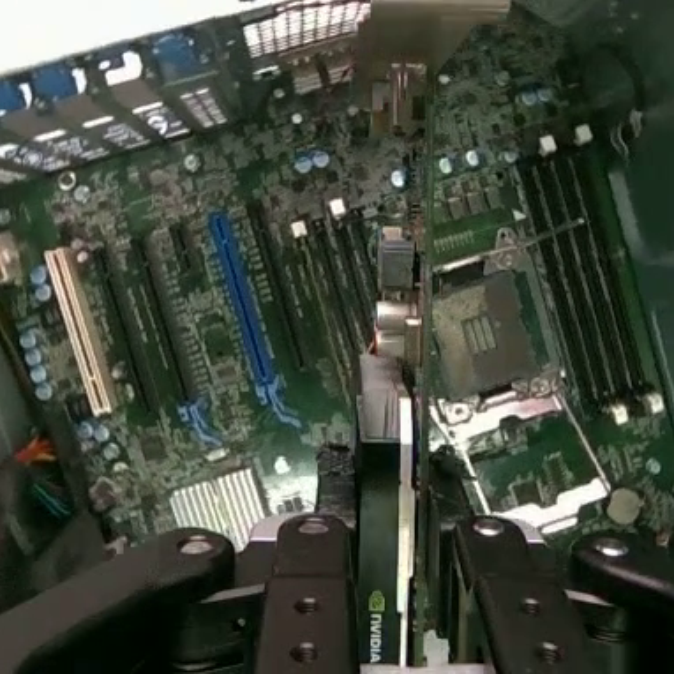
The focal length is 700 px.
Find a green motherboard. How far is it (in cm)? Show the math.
Position in the image: (221, 246)
Edge pixels: (75, 439), (628, 263)
Size in the image = √((628 − 75)² + (439 − 263)²) = 580 px
True size ≈ 30.6 cm
Depth = focal length × true size / size in the image = 700 × 30.6 / 580 = 36.9 cm
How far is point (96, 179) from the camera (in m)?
0.358
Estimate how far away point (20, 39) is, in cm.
21.0
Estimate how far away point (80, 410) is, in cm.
35.5
